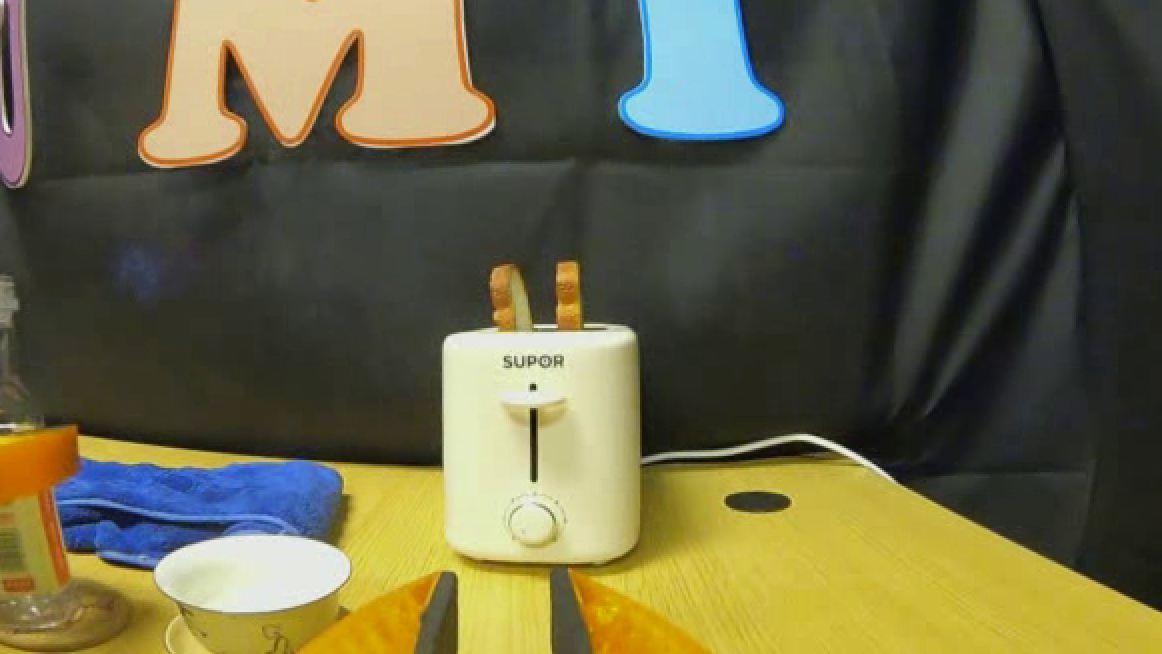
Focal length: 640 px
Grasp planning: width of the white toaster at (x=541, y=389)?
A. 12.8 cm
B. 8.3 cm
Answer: A
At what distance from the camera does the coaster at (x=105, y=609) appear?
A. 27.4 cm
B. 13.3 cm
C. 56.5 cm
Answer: A
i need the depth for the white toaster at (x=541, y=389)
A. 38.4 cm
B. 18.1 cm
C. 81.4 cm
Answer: A
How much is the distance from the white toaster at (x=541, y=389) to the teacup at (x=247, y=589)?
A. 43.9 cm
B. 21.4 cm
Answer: B
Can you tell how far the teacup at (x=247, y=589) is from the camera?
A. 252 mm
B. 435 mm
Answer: A
